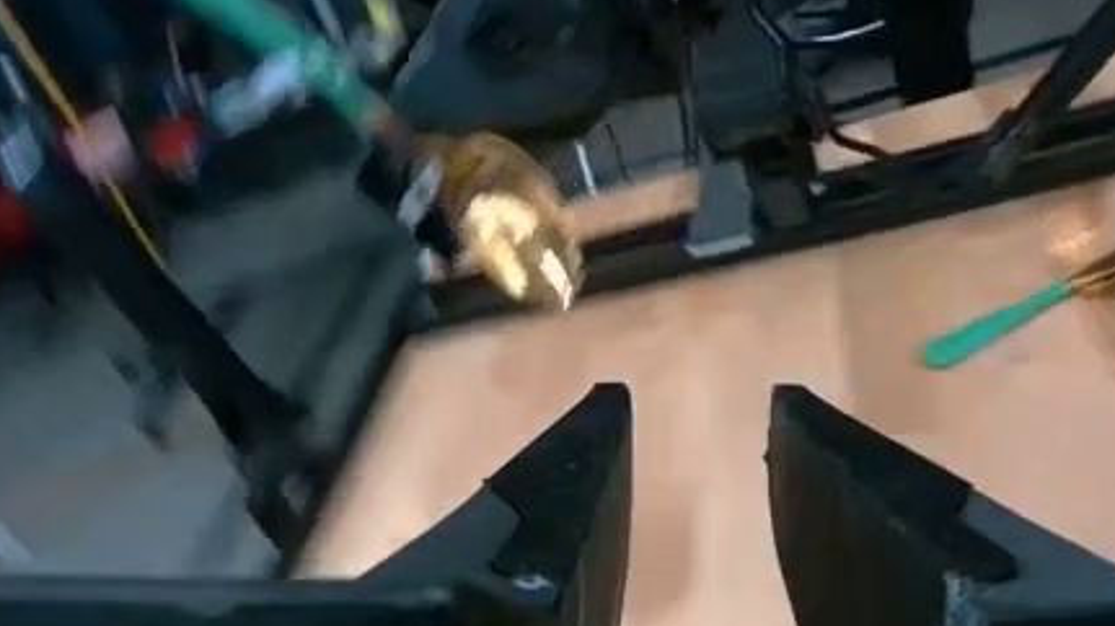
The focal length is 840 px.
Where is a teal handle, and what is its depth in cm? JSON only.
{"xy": [984, 332], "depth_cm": 51.0}
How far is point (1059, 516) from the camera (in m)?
0.40
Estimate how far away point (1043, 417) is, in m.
0.45
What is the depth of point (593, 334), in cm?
67.4
